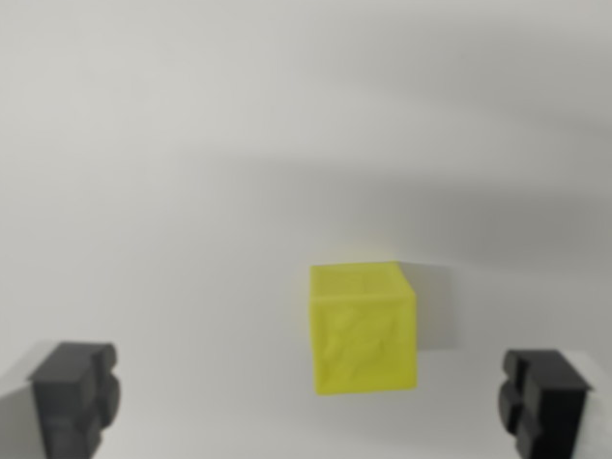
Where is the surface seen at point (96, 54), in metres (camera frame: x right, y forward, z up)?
(-0.112, 0.267, 0.094)

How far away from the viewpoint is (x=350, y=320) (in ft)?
0.811

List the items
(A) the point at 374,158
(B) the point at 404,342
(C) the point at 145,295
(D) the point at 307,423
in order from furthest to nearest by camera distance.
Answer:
(D) the point at 307,423 → (C) the point at 145,295 → (A) the point at 374,158 → (B) the point at 404,342

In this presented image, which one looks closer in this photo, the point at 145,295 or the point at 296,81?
the point at 296,81

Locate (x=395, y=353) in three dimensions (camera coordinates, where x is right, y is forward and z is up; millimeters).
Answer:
(47, 253, -64)

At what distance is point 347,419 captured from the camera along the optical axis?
320 millimetres

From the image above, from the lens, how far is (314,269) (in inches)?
11.34

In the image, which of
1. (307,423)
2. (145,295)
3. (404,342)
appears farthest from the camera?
(307,423)

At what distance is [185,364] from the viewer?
31.0 cm

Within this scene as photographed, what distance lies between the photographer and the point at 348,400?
12.45 inches

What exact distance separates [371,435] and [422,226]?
144 millimetres

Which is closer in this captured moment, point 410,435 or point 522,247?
point 522,247

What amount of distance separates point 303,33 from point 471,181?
0.125m

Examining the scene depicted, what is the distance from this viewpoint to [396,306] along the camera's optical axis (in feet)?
0.805

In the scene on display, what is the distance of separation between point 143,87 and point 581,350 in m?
0.305

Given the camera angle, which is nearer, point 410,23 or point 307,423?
point 410,23

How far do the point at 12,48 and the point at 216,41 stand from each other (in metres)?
0.109

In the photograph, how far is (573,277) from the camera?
0.968 feet

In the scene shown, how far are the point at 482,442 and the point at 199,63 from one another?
295 mm

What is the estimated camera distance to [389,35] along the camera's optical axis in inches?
10.36

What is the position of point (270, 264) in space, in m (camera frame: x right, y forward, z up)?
(-0.021, 0.294, -0.021)

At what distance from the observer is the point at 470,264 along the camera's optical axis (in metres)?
0.293

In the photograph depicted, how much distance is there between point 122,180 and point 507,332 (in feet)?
0.815
